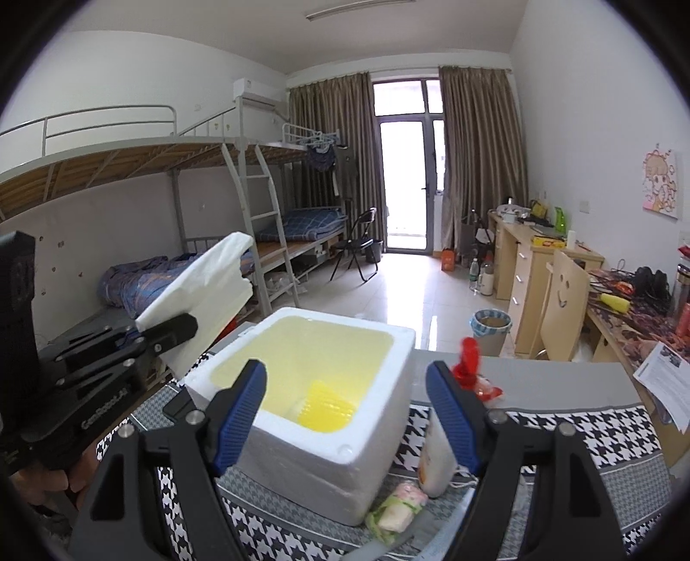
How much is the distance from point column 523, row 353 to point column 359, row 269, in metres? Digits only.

1.90

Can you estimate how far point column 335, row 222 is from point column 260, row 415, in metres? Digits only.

3.30

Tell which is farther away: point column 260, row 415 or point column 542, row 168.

point column 542, row 168

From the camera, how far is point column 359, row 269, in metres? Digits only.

2.89

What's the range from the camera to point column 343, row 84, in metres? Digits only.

2.84

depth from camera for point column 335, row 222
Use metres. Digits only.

3.32

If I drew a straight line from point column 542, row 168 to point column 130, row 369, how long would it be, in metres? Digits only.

3.13

